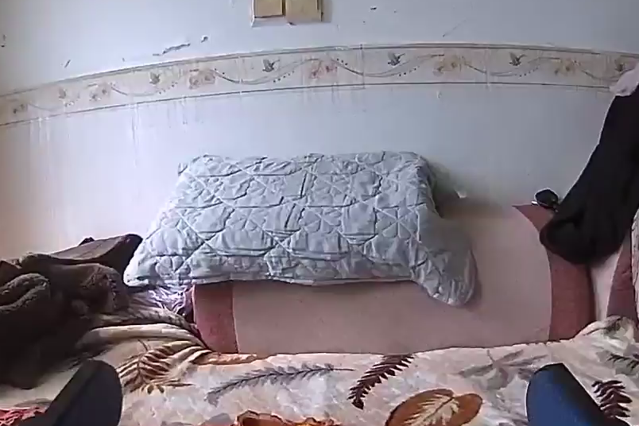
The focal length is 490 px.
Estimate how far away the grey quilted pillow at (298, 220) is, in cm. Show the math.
Real span: about 59.3 cm
Edges: (159, 212), (460, 230)
Apparent span = sqrt((460 - 159)^2 + (230 - 212)^2) = 302 px
Depth = focal length * real span / apparent span = 490 * 59.3 / 302 = 96.2 cm
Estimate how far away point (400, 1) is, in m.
1.080
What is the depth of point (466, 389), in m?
0.729
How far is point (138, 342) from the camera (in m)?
0.886
